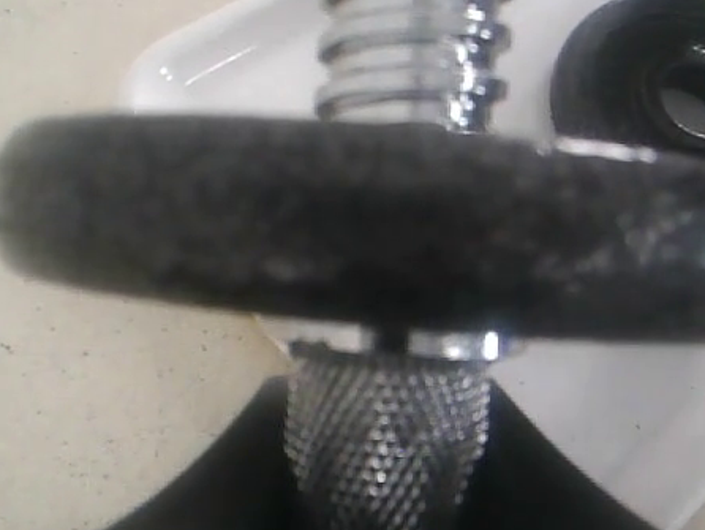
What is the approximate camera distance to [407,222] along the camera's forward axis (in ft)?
0.20

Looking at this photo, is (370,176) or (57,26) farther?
(57,26)

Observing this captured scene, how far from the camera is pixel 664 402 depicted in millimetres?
225

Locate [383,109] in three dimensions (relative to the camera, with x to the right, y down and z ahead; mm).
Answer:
(3, -17, 83)

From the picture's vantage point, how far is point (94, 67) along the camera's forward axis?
0.842ft

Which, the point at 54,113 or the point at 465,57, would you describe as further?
the point at 54,113

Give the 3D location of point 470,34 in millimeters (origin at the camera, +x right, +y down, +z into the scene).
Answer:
(12, -24, 81)

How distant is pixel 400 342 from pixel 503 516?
2.0cm

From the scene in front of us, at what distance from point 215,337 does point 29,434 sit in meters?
0.05

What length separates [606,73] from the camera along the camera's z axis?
255mm

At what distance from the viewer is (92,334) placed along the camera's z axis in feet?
0.72

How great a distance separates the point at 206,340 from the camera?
222 mm

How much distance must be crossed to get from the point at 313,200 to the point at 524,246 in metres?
0.02

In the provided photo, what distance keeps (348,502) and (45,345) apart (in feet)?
0.54

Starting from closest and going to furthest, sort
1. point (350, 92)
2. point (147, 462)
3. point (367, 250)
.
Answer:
point (367, 250)
point (350, 92)
point (147, 462)

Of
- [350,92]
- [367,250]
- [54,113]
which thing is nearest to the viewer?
[367,250]

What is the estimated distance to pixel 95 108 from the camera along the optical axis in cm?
25.0

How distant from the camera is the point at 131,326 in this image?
0.22 meters

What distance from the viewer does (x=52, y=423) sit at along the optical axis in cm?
21.0

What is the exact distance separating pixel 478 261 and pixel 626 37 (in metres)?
0.23

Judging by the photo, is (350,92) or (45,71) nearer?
(350,92)

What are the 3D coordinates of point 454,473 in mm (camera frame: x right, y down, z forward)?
(11, 22, 83)
